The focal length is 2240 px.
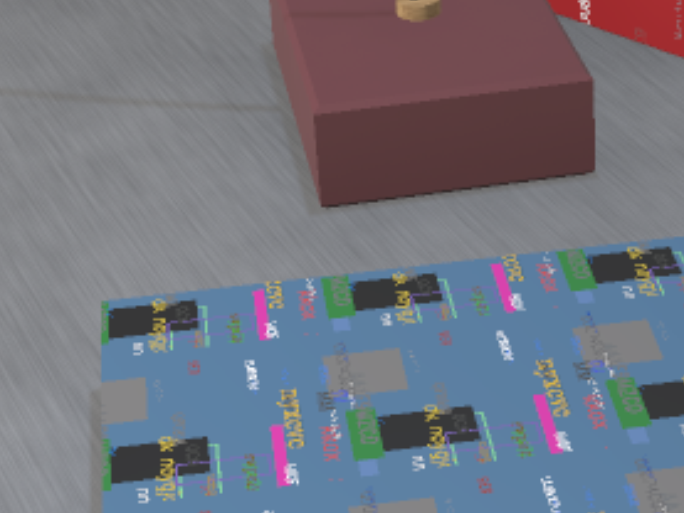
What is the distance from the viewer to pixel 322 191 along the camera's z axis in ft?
2.188

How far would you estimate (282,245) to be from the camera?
2.148 ft

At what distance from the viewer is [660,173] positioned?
67.7 centimetres

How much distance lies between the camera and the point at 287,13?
715mm

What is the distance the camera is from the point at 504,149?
0.669m

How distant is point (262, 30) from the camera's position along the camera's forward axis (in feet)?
2.584
